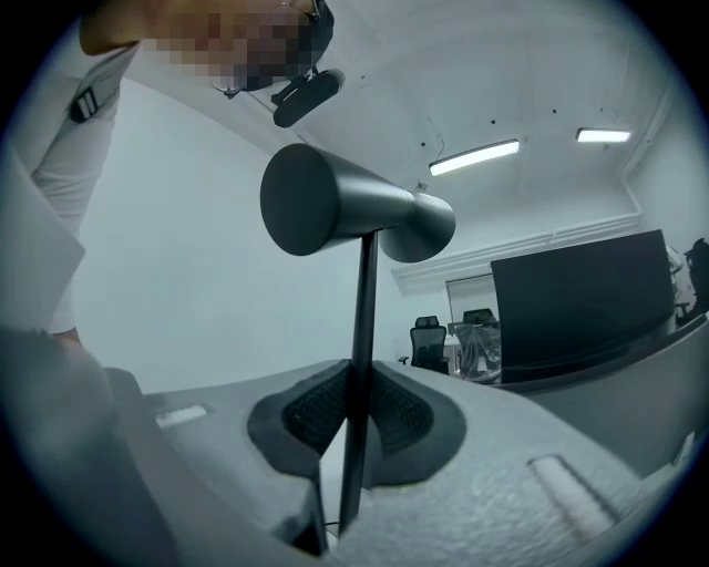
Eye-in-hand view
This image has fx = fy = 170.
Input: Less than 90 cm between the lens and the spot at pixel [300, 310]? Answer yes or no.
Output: No
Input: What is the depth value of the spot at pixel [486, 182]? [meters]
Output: 2.438 m
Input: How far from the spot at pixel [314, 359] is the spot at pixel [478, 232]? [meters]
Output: 3.266 m
